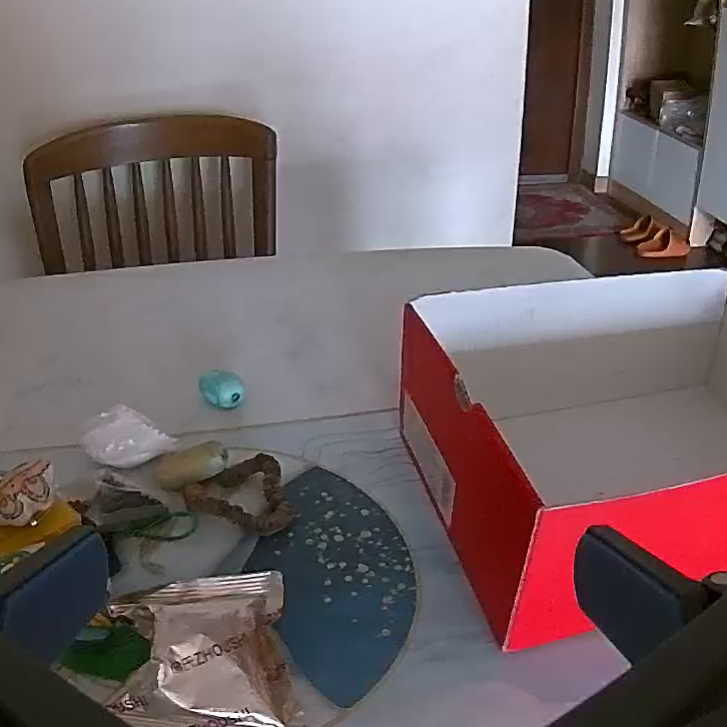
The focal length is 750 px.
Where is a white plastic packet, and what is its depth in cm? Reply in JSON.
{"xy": [118, 439], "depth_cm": 49.9}
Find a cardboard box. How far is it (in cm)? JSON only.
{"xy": [669, 412], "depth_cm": 55.5}
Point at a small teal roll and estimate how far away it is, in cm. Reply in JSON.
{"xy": [218, 385], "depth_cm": 56.2}
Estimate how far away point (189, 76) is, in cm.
131.2
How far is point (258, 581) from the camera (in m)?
0.388
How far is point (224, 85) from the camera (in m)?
1.337
